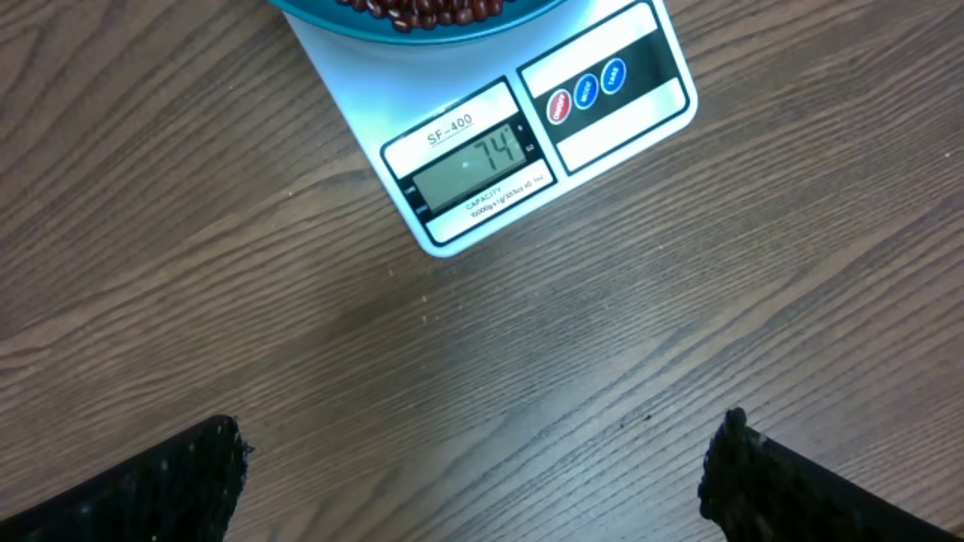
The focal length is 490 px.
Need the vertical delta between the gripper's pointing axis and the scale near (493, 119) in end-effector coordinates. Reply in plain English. Estimate: 3.5 cm up.
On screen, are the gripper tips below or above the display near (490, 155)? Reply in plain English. In the picture, the gripper tips are below the display near (490, 155).
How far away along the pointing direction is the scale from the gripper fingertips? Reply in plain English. 16.7 cm ahead.
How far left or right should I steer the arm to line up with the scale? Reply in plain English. Something like 0.4 cm to the right.
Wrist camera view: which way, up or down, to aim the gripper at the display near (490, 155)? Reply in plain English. I'd say up.
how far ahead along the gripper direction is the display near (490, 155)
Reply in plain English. Approx. 16.5 cm.
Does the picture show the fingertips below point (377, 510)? No.
